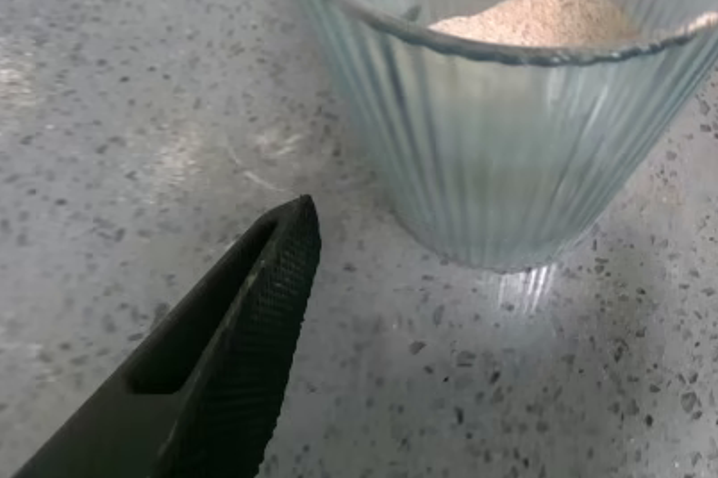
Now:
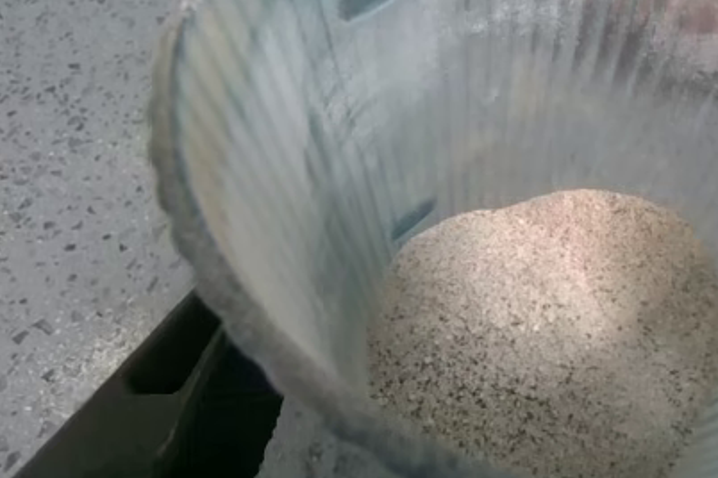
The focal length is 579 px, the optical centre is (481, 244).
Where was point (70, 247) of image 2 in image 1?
[124, 79]
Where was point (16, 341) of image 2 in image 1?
[100, 152]
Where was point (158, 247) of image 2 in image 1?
[196, 73]
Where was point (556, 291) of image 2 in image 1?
hidden
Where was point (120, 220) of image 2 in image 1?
[160, 54]
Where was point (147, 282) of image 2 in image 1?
[192, 102]
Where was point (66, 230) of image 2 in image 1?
[117, 66]
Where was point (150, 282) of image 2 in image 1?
[195, 102]
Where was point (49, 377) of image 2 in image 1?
[132, 176]
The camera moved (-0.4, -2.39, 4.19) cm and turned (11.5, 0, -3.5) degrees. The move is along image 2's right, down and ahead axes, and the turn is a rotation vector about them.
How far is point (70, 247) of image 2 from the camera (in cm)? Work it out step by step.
In image 1: (124, 79)
Lens distortion: small
Without the rotation = (124, 79) rotated by (-11.5, 0, 3.5) degrees = (145, 179)
Disparity in x = 145 − 70 = 75 px
Pixels from centre = 145 − 481 = -336 px
Depth = (focal length × move right − pixels from centre × move ahead) ÷ disparity = (579 × (-0.4) − (-336) × 4.19) ÷ 75 = (-231.6 − (-1407.84)) ÷ 75 = 1176.24 ÷ 75 = 15.7 cm
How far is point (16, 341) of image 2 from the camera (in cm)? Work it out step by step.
In image 1: (100, 152)
Lens distortion: small
Without the rotation = (100, 152) rotated by (-11.5, 0, 3.5) degrees = (109, 246)
Disparity in y = 246 − 341 = -95 px
Pixels from centre = 246 − 244 = 2 px
Depth = (focal length × move down − pixels from centre × move ahead) ÷ disparity = (579 × (-2.39) − 2 × 4.19) ÷ (-95) = (-1383.81 − 8.38) ÷ (-95) = -1392.19 ÷ (-95) = 14.7 cm
